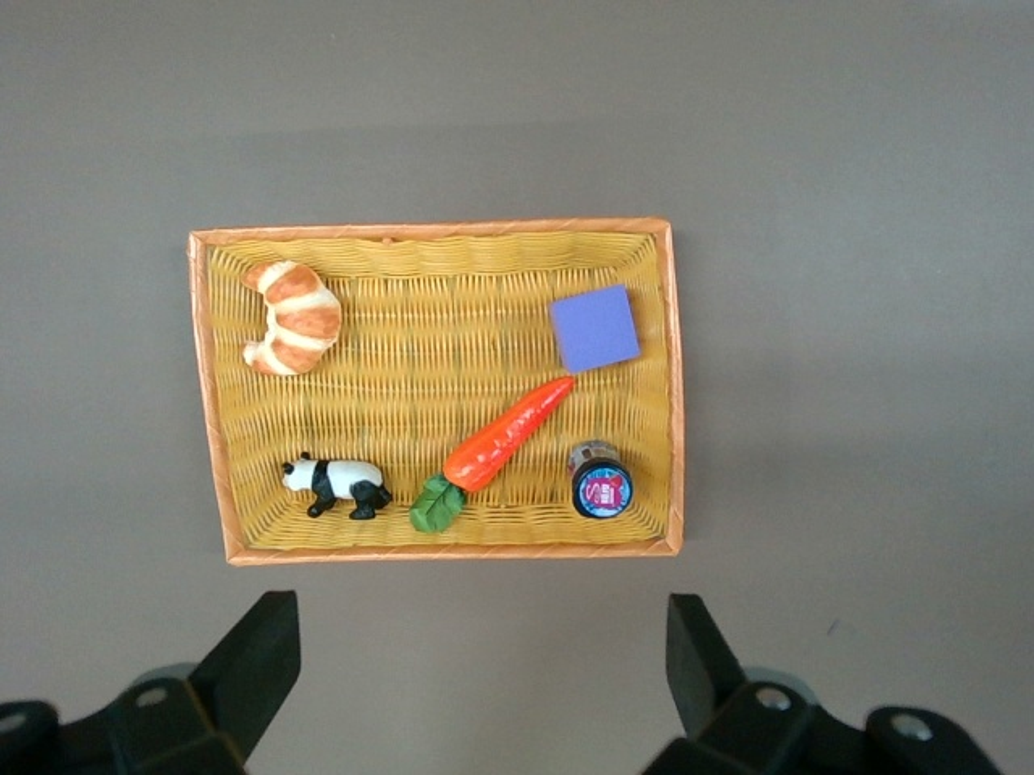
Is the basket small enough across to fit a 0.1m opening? No.
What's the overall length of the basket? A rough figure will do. That's around 0.40m.
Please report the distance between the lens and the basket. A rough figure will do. The depth is 0.57m.
